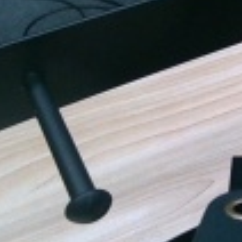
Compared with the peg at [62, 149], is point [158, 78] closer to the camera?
no
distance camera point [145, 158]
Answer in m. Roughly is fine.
0.34 m
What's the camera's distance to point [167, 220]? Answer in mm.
305 mm
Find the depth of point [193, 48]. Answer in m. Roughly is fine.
0.14 m
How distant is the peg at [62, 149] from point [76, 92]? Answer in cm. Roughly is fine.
3 cm
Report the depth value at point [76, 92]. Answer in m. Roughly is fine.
0.13 m
